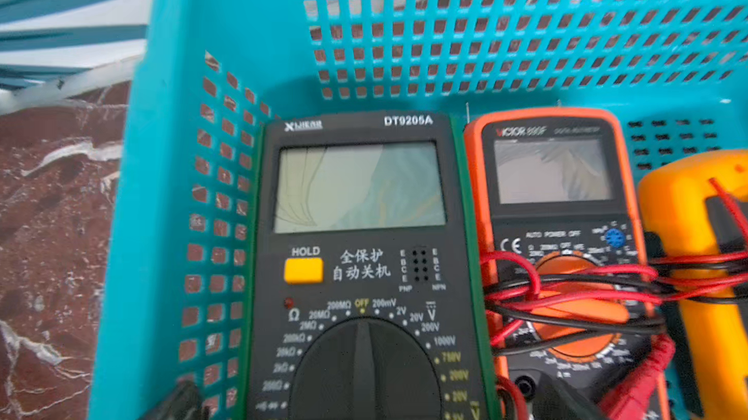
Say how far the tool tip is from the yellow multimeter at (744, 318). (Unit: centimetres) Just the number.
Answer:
18.7
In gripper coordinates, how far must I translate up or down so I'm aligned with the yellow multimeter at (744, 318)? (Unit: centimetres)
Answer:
down by 3.2
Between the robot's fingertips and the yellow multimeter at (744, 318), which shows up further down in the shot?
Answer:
The robot's fingertips
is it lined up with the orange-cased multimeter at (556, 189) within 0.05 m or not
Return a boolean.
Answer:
False
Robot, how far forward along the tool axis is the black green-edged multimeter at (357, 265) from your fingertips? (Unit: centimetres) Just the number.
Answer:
3.3
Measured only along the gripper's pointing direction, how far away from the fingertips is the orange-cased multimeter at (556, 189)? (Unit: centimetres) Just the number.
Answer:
9.1
